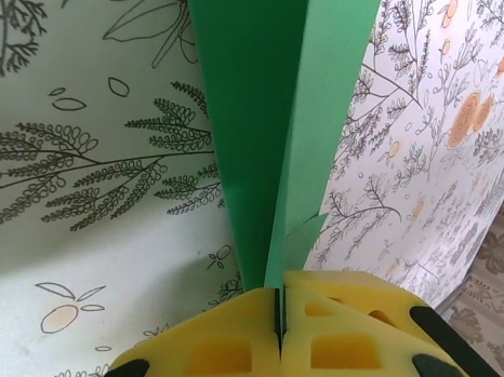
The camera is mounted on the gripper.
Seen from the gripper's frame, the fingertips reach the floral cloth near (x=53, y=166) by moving 45 mm left, 34 mm up and 4 mm forward.
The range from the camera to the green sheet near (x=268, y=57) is 106 mm.
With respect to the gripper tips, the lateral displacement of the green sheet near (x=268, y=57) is 3 mm left.
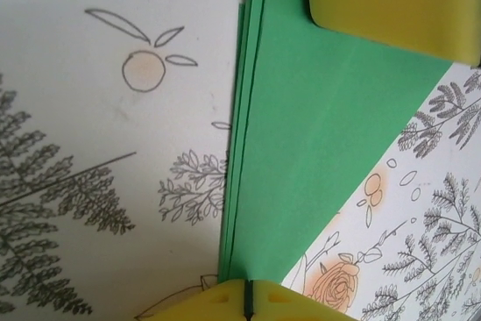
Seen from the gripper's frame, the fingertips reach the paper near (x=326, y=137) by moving 22 mm right, 38 mm up and 23 mm forward.
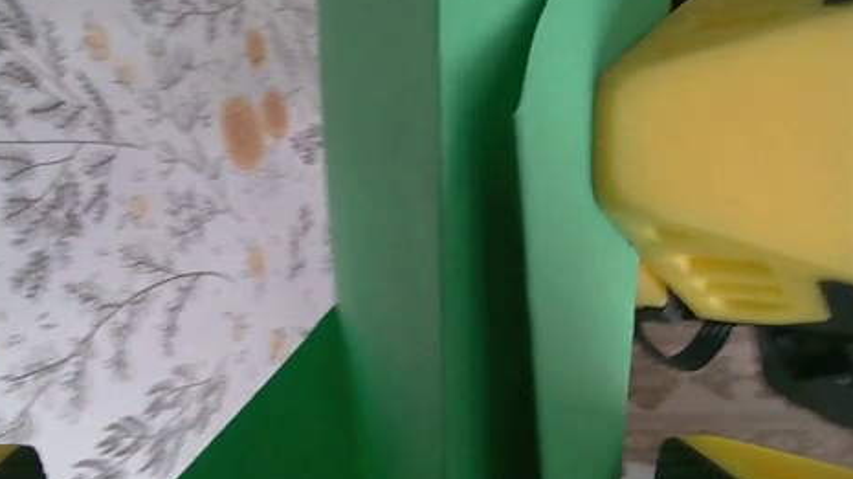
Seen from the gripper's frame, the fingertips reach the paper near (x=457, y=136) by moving 11 mm right, 45 mm up and 4 mm forward.
